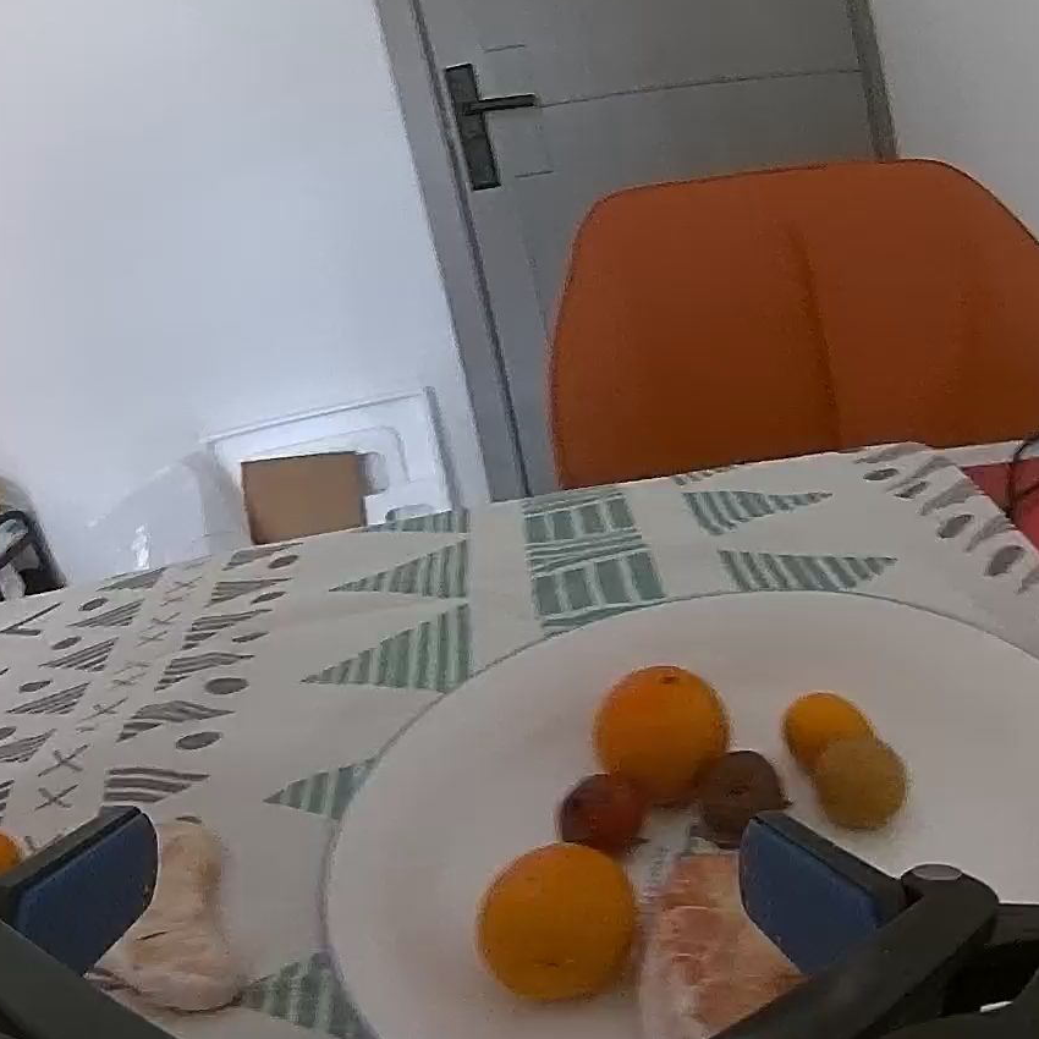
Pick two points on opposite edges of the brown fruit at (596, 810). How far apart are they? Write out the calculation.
True size: about 2.4 cm
Edge pixels: (562, 801), (643, 823)
Size in pixels = sqrt((643 - 562)^2 + (823 - 801)^2) = 84 px
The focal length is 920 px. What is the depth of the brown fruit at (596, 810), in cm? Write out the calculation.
Depth = focal length * true size / size in pixels = 920 * 2.4 / 84 = 26.3 cm
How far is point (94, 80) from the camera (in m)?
1.489
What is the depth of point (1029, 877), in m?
0.181
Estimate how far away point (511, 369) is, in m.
1.685
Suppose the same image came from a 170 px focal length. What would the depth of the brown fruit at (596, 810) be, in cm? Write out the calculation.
Depth = focal length * true size / size in pixels = 170 * 2.4 / 84 = 4.9 cm
